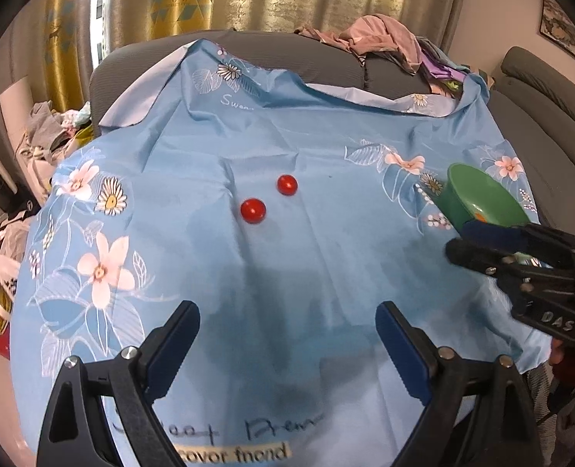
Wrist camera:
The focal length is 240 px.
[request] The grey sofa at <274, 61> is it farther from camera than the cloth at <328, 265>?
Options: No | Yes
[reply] Yes
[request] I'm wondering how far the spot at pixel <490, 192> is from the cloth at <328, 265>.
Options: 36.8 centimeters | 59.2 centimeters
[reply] 36.8 centimeters
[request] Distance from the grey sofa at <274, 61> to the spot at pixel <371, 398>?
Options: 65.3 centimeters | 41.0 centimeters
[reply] 65.3 centimeters
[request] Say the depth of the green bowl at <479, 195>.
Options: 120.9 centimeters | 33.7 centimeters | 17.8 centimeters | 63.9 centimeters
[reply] 33.7 centimeters
